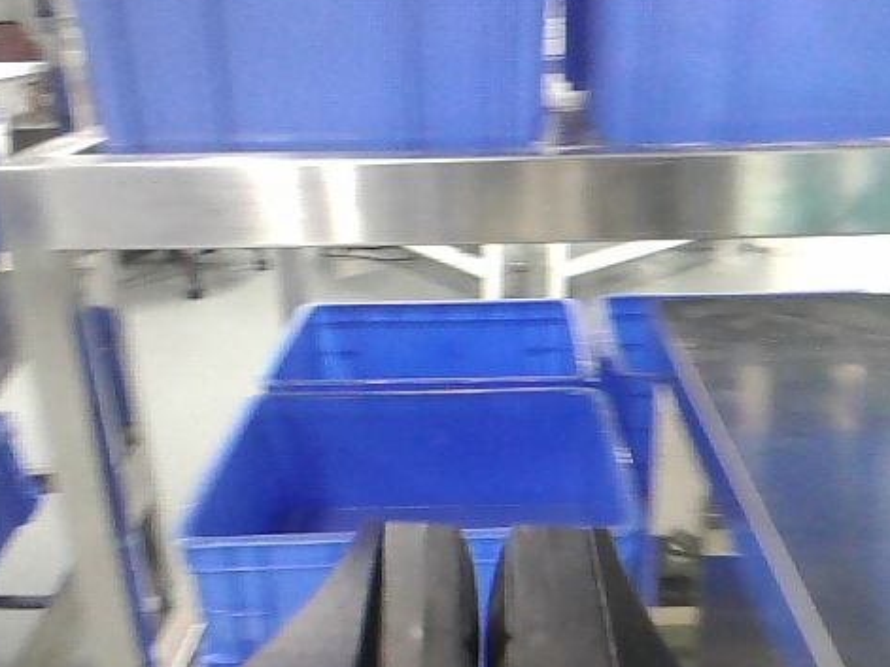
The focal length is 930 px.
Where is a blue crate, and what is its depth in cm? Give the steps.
Position in the image: (206, 61)
Endpoints: (89, 61), (541, 61)
Span in pixels = 541 - 89 = 452 px
Physical span ≈ 30.7 cm
Depth = focal length × physical span / span in pixels = 930 × 30.7 / 452 = 63.2 cm
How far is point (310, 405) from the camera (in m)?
1.10
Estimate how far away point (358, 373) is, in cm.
143.9
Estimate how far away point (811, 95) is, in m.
0.66
